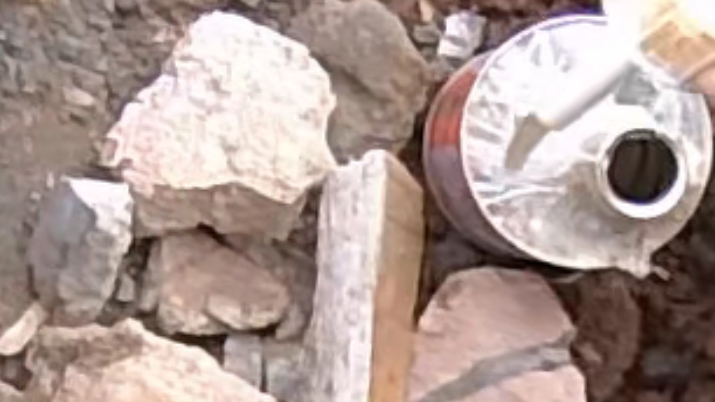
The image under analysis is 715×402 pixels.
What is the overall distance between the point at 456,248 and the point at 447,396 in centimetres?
8.2

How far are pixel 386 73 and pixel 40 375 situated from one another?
8.18 inches

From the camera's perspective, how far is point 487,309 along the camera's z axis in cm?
58.0

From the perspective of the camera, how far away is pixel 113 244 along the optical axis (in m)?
0.54

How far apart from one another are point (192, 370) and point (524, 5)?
238 millimetres

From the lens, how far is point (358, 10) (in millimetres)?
614

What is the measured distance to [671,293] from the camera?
1.984ft

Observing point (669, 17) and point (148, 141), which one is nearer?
point (669, 17)

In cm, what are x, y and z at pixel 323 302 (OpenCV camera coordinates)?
(-1.5, 4.4, 57.3)

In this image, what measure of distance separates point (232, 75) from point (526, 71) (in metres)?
0.13

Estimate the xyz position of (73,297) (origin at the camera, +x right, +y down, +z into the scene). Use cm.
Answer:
(-12.2, 4.2, 56.2)

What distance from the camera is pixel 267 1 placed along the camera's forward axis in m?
0.64

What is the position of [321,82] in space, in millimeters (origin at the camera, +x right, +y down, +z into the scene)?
(-16, -53, 594)

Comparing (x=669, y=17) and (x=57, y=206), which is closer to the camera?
(x=669, y=17)

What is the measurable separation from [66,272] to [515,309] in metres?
0.19

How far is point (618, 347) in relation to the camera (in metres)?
0.60

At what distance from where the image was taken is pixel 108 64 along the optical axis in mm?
630

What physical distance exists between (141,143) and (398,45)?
12.9 cm

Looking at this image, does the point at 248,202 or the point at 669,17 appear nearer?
the point at 669,17

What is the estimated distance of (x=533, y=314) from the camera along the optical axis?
58.3 centimetres

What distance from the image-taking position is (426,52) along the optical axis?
2.079ft
